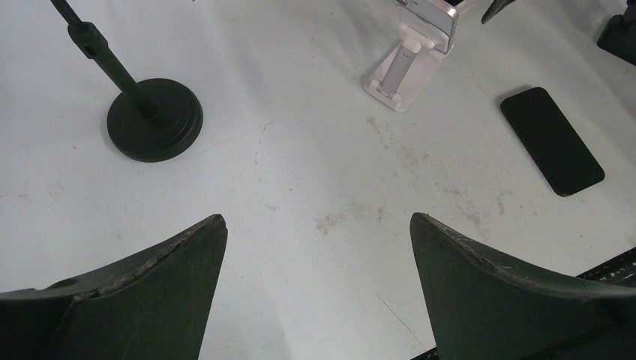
Measure longest side of the black phone. I need it in centimetres.

Around 14.6 cm

How far does the camera sit from the black phone (centimetres)?

Around 40.6 cm

